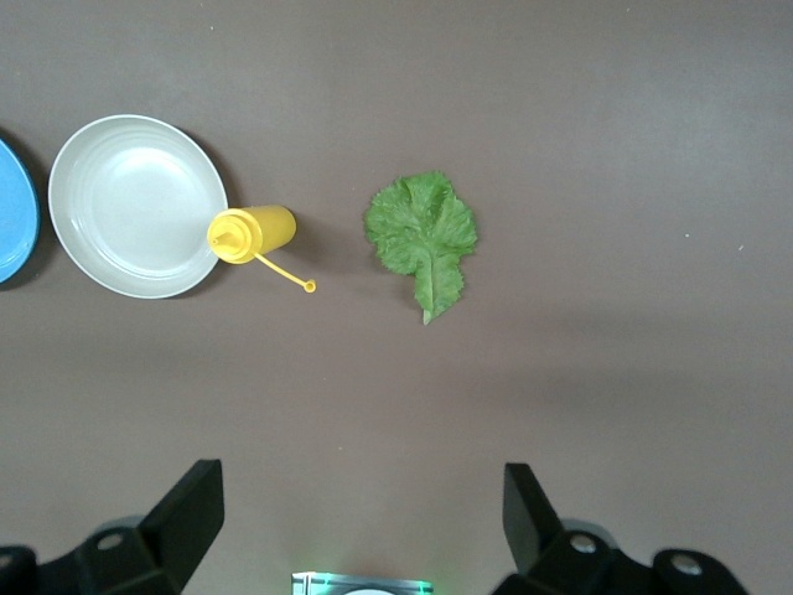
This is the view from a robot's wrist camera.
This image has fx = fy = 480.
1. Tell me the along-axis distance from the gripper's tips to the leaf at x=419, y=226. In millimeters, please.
375 millimeters
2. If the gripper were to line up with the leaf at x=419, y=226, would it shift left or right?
right
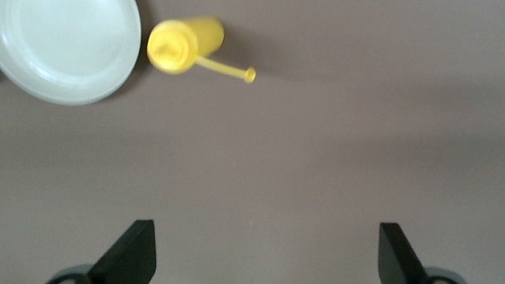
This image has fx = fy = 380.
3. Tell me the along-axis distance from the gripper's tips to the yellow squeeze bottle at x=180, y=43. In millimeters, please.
205 millimeters
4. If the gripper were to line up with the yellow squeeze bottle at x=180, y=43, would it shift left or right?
left
